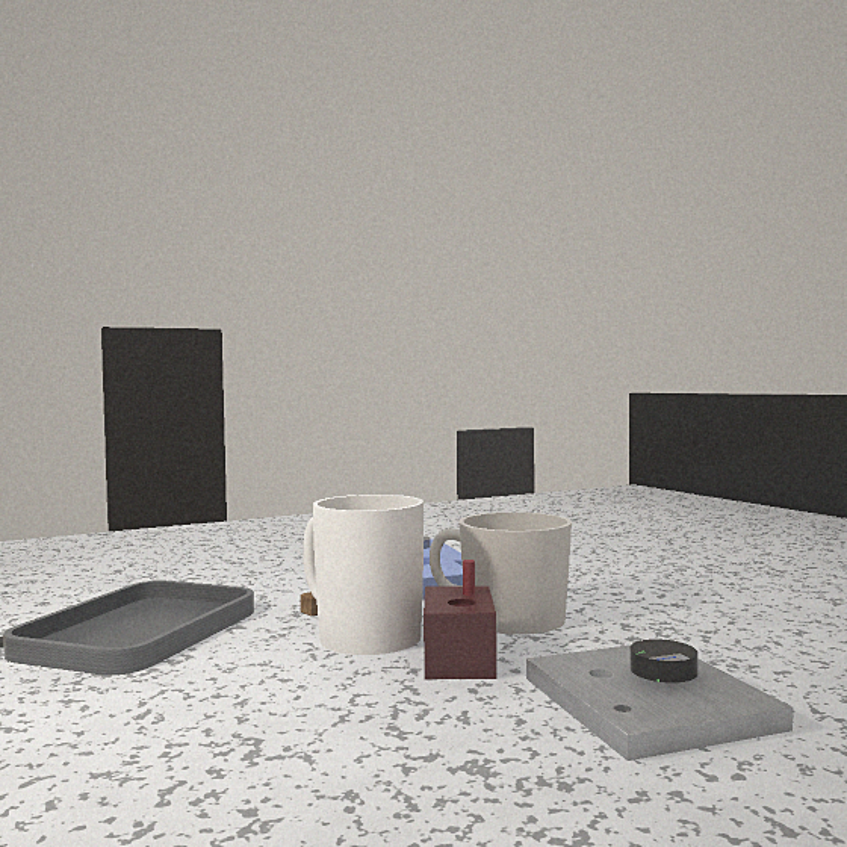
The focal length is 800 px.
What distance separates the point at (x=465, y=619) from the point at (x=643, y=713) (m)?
0.138 meters.

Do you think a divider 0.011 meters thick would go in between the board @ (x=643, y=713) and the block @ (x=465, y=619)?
Yes.

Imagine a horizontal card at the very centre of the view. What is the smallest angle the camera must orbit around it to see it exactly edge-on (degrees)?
3 degrees.

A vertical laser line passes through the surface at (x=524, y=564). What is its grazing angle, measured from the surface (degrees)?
4 degrees.

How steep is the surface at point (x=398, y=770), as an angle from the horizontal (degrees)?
0 degrees.

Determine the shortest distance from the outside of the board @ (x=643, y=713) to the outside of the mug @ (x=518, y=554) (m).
0.086 meters.

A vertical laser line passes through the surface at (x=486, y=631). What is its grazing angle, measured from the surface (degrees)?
0 degrees.

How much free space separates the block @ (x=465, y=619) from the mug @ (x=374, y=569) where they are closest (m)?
0.006 meters.

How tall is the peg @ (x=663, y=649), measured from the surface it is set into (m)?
0.014 meters.

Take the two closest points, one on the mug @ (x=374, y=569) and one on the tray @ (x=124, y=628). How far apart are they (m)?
0.064 meters.

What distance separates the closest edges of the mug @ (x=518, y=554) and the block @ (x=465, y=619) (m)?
0.025 meters.

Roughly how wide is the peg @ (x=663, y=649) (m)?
0.043 meters.

